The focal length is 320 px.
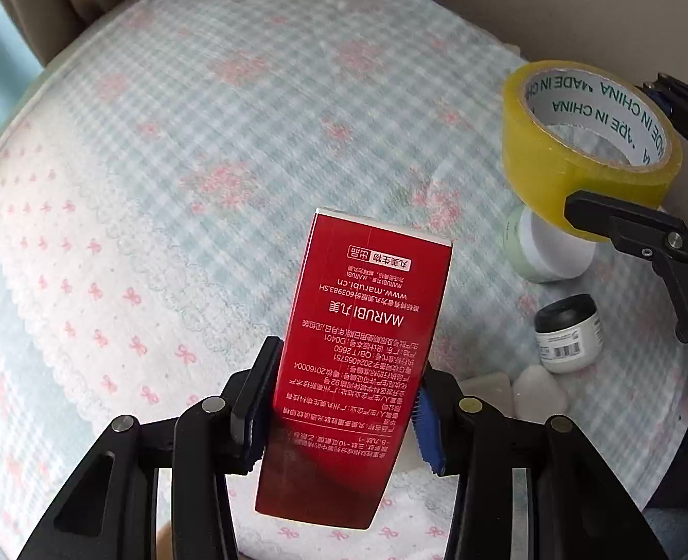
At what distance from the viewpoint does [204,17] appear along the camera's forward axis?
0.833ft

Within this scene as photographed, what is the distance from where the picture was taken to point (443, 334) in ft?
0.727

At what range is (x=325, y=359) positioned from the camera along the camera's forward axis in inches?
3.59

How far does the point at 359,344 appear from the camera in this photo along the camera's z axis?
92 millimetres

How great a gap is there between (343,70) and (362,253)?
24.9 cm

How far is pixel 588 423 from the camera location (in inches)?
8.44

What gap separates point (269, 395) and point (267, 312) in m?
0.126

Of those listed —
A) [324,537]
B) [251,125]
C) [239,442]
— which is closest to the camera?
[239,442]

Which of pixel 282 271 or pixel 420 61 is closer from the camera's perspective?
pixel 282 271

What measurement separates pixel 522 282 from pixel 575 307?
55mm

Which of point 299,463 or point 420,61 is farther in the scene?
point 420,61

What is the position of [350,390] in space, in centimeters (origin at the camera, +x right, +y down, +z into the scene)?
(0.2, 3.3, 9.1)

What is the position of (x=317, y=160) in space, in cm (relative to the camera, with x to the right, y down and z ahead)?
(-2.1, -9.3, 23.6)

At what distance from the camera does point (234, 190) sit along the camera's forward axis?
227 mm

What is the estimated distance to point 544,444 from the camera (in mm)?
64

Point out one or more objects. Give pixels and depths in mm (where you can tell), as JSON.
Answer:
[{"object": "tall red carton", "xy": [357, 357], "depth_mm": 91}, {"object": "checked cloth", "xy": [239, 131], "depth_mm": 235}, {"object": "tape roll", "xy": [590, 149]}, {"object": "small black-capped bottle", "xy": [569, 334], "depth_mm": 187}]

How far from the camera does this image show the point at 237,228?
8.75 inches

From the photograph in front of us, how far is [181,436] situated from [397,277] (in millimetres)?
74
